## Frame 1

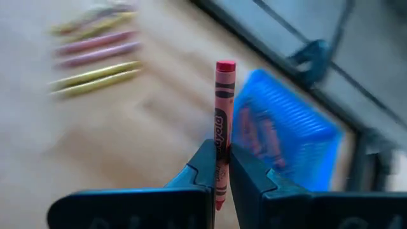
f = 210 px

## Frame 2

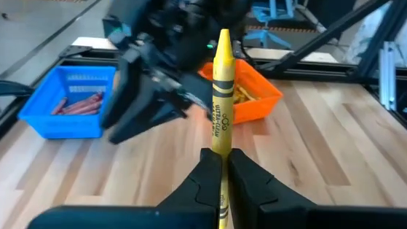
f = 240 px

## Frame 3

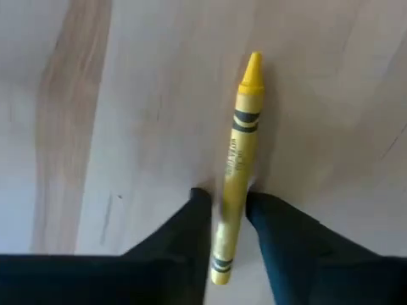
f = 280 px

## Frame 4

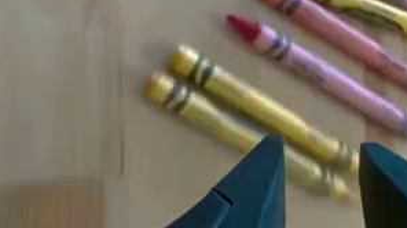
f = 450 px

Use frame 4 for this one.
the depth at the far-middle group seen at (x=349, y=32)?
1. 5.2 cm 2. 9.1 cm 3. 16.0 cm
3. 16.0 cm
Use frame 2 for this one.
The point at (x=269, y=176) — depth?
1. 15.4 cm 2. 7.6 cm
2. 7.6 cm
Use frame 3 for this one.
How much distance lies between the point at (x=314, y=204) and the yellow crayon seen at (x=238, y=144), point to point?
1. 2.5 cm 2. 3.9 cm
2. 3.9 cm
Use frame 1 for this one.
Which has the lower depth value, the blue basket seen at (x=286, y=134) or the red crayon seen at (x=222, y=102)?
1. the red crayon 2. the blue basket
1. the red crayon
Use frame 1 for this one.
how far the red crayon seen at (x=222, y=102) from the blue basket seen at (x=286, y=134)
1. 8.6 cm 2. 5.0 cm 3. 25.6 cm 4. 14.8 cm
3. 25.6 cm
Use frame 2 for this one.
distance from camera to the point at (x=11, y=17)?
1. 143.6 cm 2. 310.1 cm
2. 310.1 cm
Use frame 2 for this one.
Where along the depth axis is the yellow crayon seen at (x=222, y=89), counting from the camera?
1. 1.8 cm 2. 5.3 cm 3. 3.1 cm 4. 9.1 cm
4. 9.1 cm
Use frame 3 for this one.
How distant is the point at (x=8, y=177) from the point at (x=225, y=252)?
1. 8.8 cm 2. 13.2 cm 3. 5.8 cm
1. 8.8 cm
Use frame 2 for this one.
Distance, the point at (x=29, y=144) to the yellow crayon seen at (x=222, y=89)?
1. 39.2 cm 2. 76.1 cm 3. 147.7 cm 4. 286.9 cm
1. 39.2 cm
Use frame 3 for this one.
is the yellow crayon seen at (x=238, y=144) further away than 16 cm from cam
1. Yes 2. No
2. No
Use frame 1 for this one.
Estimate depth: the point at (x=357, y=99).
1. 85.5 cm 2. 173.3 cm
2. 173.3 cm
